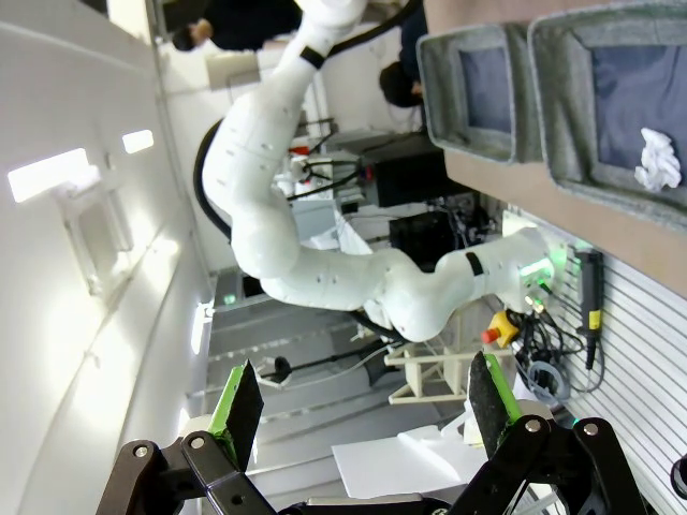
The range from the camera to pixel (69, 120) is 243 cm.
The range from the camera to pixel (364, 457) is 110 cm.
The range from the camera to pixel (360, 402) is 401 cm.
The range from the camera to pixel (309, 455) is 350 cm.
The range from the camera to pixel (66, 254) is 218 cm.
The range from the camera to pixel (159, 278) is 384 cm.
